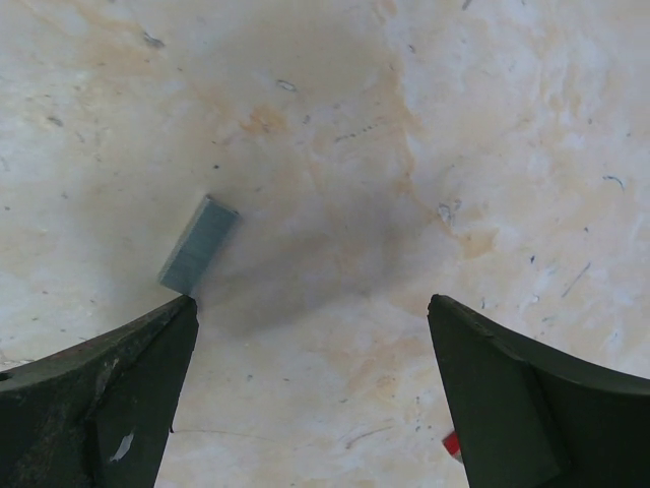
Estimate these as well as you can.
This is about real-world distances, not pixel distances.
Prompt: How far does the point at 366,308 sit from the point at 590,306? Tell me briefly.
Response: Just about 14.6 centimetres.

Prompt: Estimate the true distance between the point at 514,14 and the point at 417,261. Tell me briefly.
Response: Roughly 10.5 centimetres.

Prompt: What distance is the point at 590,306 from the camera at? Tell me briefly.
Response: 23.0 centimetres or so.

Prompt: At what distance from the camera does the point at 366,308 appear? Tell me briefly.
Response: Approximately 17.8 centimetres.

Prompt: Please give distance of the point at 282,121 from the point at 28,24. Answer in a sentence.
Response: That's roughly 7.5 centimetres.

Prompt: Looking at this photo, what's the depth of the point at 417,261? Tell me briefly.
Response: 17.9 centimetres from the camera.

